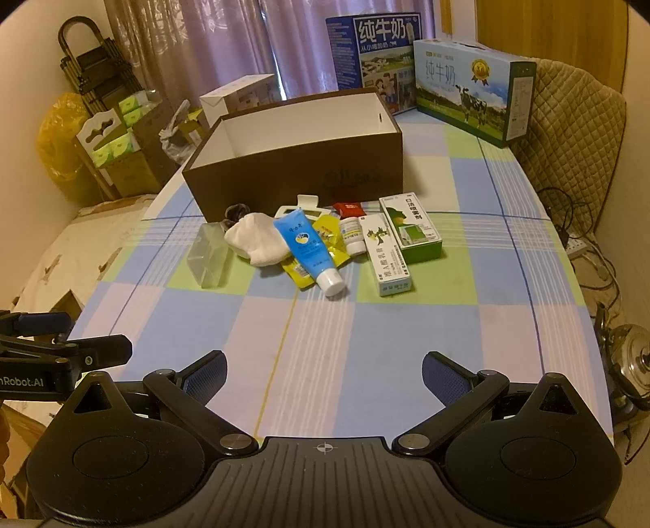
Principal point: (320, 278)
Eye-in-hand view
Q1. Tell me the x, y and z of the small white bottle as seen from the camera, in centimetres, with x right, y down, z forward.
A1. (3.4, -7.0, 39.5)

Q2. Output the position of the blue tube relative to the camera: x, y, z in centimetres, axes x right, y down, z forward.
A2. (-3.3, -6.0, 41.3)

